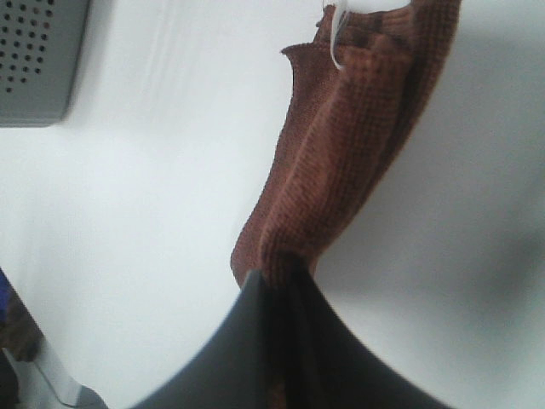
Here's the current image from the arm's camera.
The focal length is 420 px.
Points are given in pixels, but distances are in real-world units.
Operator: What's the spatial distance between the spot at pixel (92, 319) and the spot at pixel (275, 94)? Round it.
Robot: distance from the spot at pixel (92, 319) to the spot at pixel (275, 94) is roughly 30 cm
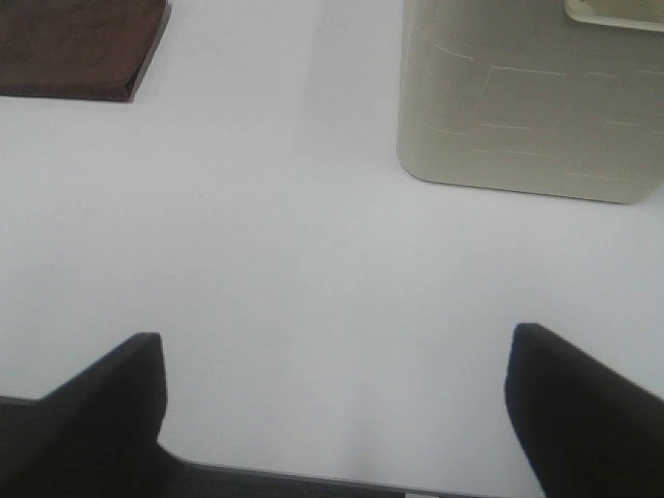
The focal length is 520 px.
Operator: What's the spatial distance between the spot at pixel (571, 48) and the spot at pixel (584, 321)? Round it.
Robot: distance from the spot at pixel (571, 48) to the spot at pixel (584, 321) is roughly 19 cm
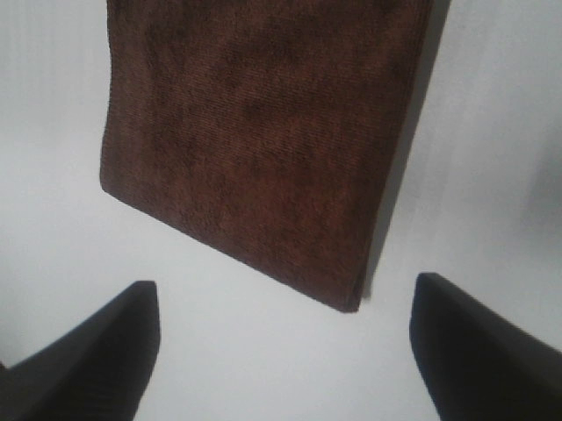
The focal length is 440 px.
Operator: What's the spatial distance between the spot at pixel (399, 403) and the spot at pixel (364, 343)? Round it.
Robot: distance from the spot at pixel (399, 403) to the spot at pixel (364, 343) is roughly 3 cm
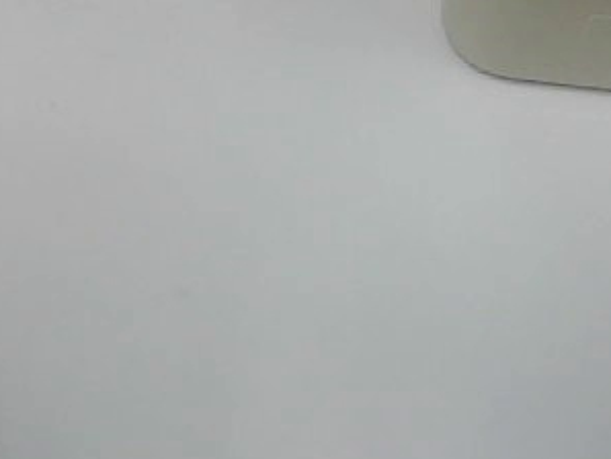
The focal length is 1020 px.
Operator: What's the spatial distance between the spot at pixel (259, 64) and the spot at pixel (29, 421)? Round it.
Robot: distance from the spot at pixel (259, 64) to the spot at pixel (29, 421) is roughly 17 cm
